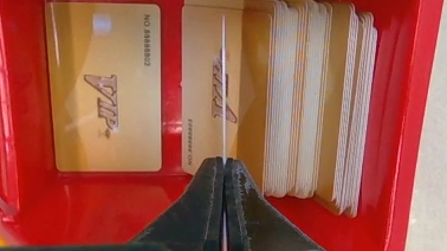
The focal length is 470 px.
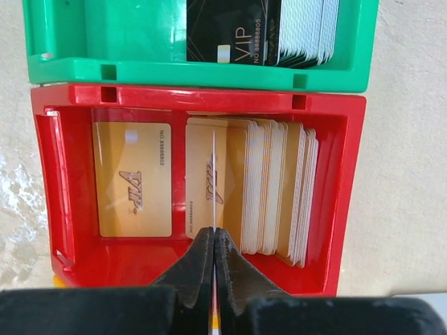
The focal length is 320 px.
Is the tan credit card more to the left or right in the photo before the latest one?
Left.
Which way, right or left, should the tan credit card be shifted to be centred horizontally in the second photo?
Right.
